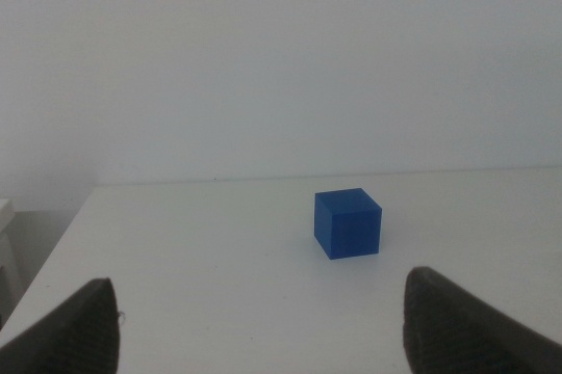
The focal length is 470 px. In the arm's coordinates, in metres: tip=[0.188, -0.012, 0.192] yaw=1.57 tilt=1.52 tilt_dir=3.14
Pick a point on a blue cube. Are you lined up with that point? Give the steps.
Blue cube: pixel (348, 212)
Where the gripper would land if it went straight down: below the image
Offset right in the image ≈ 0.088 m
Offset up in the image ≈ 0.299 m
Image right, in the arm's axes = (cos(yaw), sin(yaw)) = (cos(1.57), sin(1.57)) = (0.001, 1.000)
Image up, in the arm's axes = (-sin(yaw), cos(yaw)) = (-1.000, 0.001)
Move = offset right × image right + offset up × image up = 0.088 × (0.001, 1.000) + 0.299 × (-1.000, 0.001) = (-0.299, 0.088) m
Target = tip + move = (0.188, -0.012) + (-0.299, 0.088) = (-0.111, 0.076) m
Length of the move = √((-0.299)² + 0.088²) = 0.312 m
Lined up (within 0.02 m)? 0.312 ≥ 0.02, so no
